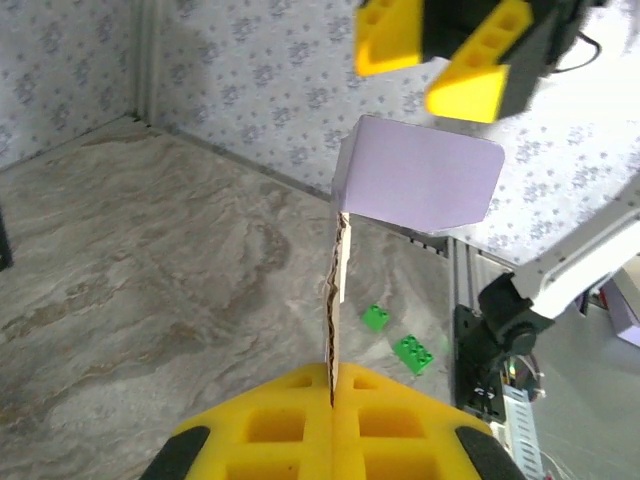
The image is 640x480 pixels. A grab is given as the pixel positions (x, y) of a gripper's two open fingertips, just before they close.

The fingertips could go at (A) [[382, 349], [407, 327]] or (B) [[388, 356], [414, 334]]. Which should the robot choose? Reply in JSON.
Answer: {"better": "B", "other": "slips"}

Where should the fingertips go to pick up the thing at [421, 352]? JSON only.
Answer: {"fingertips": [[396, 337], [429, 372]]}

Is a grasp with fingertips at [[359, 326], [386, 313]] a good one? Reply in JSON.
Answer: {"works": true}

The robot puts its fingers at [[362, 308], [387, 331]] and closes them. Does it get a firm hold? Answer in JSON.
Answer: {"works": true}

